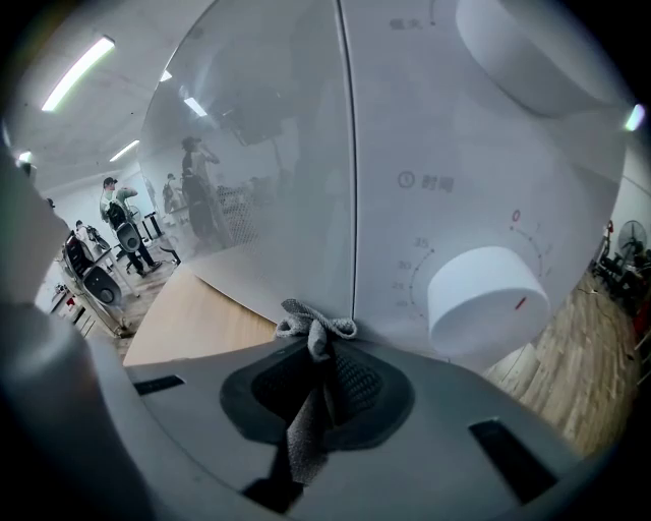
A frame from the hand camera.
Prompt: which is deeper point x=407, y=192 or the door near x=253, y=163
A) the door near x=253, y=163
B) point x=407, y=192
Response: A

Prompt: Roughly how far is the door near x=253, y=163 from point x=410, y=336 in the actual scene?
A) 282 mm
B) 532 mm
C) 1002 mm
D) 150 mm
Response: D

Prompt: What's the distance to point x=333, y=322 from the camera position?
A) 150 mm
B) 105 mm
Response: B

Prompt: Work out how far point x=375, y=314 is from the camera's viewpoint.
A) 95 mm
B) 186 mm
Response: A

Prompt: Compute the depth of point x=410, y=336 in camera coordinates.
A) 92 mm
B) 194 mm
Response: A

Prompt: Which has the larger distance to the camera, point x=238, y=355 or point x=360, y=329?
A) point x=238, y=355
B) point x=360, y=329
Response: B

Prompt: What's the z-distance of point x=360, y=297 from the camera?
A) 61 mm
B) 94 mm
C) 39 mm
Response: B

